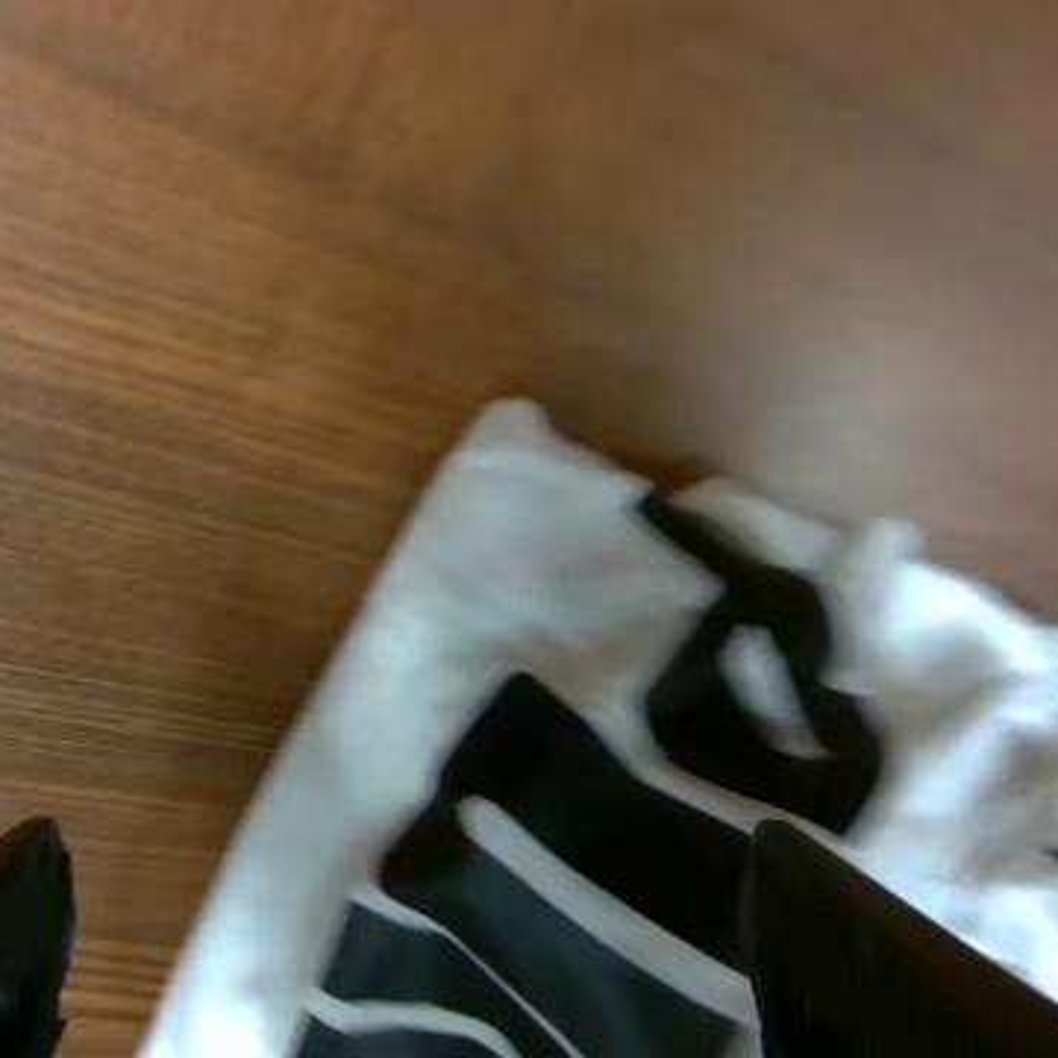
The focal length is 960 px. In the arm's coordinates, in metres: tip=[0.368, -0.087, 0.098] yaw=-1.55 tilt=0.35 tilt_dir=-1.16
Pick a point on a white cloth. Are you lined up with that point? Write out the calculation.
White cloth: at (527, 586)
Going straight down, the gripper lands at: (236, 526)
Gap right in the image ~ 0.057 m
Gap up in the image ~ -0.012 m
Image right, in the arm's axes = (cos(yaw), sin(yaw)) = (cos(-1.55), sin(-1.55)) = (0.021, -1.000)
Image up, in the arm's axes = (-sin(yaw), cos(yaw)) = (1.000, 0.021)
Move = gap right * image right + gap up * image up = 0.057 * (0.021, -1.000) + (-0.012) * (1.000, 0.021) = (-0.011, -0.057) m
New position = tip + move = (0.368, -0.087) + (-0.011, -0.057) = (0.357, -0.144) m
Distance to move = sqrt((-0.011)**2 + (-0.057)**2) = 0.058 m
Lined up (within 0.02 m)? 0.058 >= 0.02, so no
